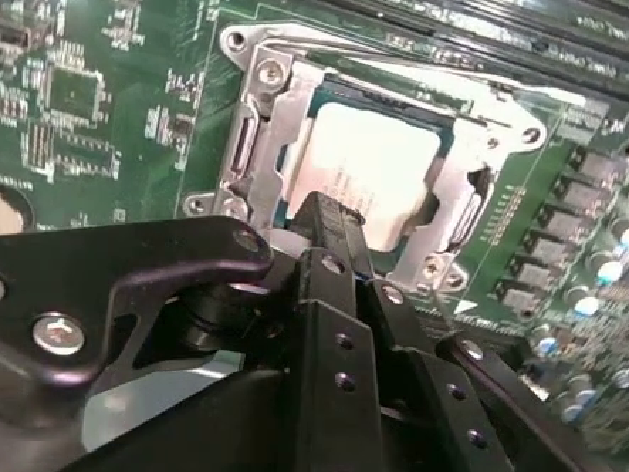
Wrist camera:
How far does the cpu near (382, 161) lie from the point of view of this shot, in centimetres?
Looks like 17.5 cm.
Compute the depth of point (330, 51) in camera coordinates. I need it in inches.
I'd estimate 6.5 in.
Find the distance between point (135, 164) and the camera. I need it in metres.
0.185 m.
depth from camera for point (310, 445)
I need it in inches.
It's about 2.6 in away.
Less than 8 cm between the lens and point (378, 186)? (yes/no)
No.
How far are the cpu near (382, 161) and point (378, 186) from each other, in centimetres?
Around 0.9 cm.
